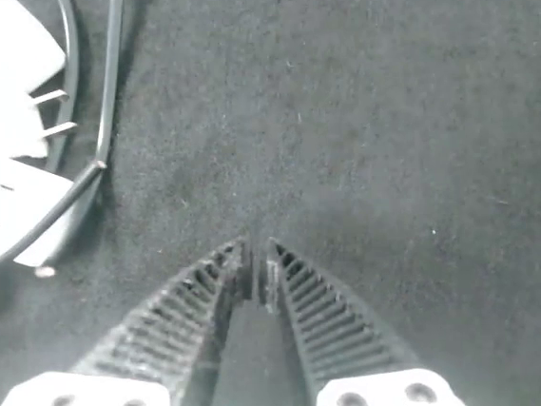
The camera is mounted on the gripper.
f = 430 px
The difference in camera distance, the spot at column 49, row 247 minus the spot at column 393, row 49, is -2.9 cm.
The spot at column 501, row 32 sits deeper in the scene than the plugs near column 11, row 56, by 2.6 cm.
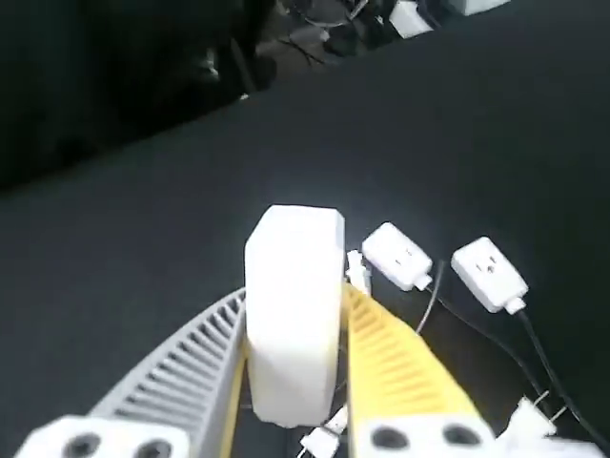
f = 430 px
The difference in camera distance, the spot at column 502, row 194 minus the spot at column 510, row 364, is 5.8 cm.
